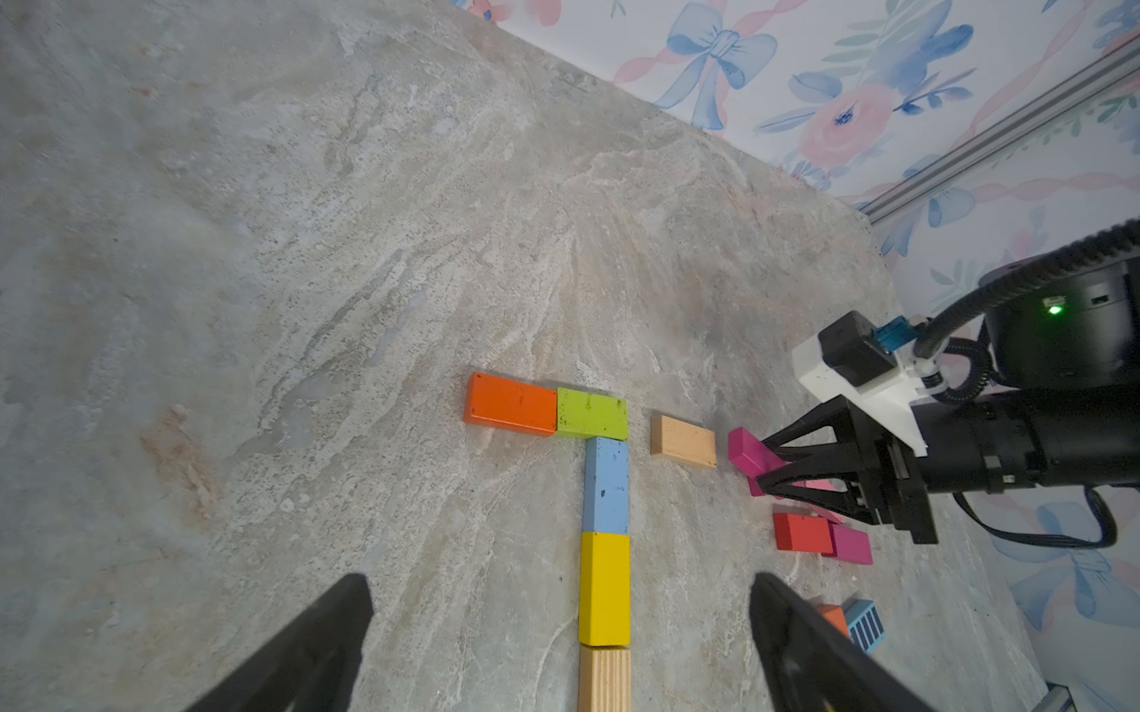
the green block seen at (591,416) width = 3 centimetres
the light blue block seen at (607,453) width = 3 centimetres
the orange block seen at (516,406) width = 3 centimetres
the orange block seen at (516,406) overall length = 6 centimetres
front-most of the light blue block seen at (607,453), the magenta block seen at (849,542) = the light blue block
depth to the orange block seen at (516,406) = 26 centimetres
